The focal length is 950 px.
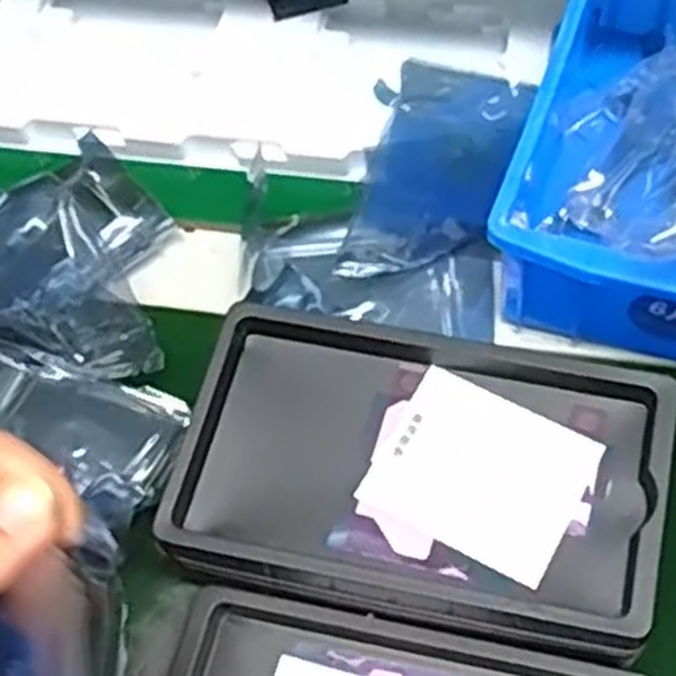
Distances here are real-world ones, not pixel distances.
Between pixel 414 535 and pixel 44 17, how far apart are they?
33.8cm

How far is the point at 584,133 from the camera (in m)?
0.430

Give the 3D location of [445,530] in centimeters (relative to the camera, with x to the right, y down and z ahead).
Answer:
(3.5, 6.4, 30.9)

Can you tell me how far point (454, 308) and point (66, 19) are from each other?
25.3 centimetres

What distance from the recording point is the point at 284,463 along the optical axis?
12.91 inches

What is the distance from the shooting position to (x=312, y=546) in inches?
12.17

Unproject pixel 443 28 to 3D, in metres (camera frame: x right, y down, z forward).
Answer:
(0.053, -0.152, 0.481)

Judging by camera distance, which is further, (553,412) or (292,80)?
(292,80)

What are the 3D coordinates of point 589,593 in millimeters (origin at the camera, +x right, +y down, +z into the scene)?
(80, 81, 290)

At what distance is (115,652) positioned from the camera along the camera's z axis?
321 mm

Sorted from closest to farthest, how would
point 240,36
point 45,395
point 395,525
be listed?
1. point 395,525
2. point 45,395
3. point 240,36

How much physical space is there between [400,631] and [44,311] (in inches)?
7.47

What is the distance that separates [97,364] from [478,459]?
0.523 ft

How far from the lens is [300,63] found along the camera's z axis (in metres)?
0.480

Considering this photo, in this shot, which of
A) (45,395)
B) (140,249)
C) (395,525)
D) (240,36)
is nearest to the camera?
(395,525)

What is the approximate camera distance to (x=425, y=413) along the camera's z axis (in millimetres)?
330

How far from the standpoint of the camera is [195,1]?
1.640 ft

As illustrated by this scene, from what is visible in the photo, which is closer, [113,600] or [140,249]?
[113,600]

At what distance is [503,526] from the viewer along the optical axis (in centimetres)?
30.8

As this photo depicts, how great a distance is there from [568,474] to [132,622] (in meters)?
0.161

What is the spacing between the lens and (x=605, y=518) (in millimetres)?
303

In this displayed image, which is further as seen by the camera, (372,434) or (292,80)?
(292,80)

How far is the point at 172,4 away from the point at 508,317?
24.9cm
